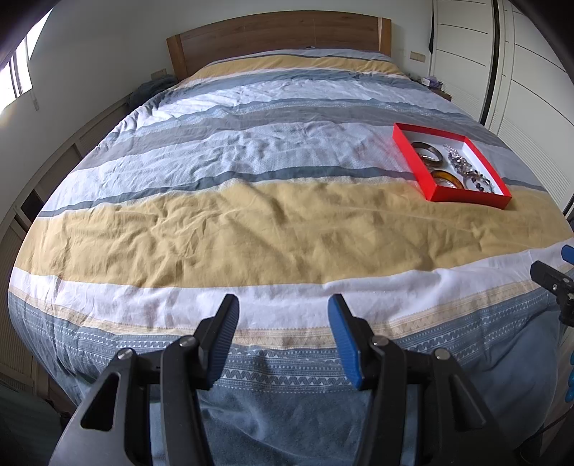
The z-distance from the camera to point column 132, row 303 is 0.209 m.
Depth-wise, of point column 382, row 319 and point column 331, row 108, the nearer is point column 382, row 319.
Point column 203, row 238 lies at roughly 0.259 m from the camera.
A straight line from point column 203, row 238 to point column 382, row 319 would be 0.219 m long.
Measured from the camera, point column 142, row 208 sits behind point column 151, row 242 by 0.047 m.
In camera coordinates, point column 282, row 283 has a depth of 0.216 m.
